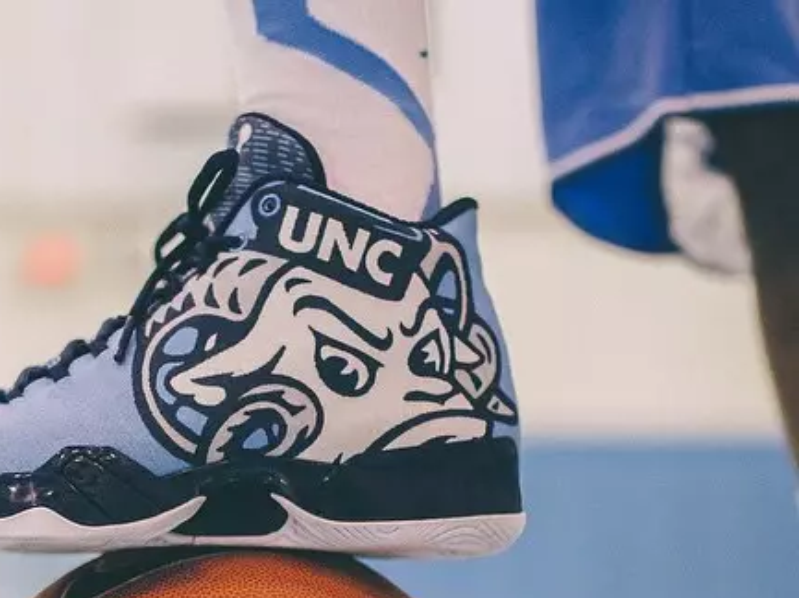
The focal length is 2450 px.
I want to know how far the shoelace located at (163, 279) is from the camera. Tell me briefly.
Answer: Somewhere near 108.0 cm.
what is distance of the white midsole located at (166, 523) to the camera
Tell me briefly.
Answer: 104.9 cm or so.
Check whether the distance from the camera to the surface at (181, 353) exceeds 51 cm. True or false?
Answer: true
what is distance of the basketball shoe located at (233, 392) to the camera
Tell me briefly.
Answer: It's roughly 104.8 cm from the lens.
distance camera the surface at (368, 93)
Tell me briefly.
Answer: Somewhere near 108.1 cm.
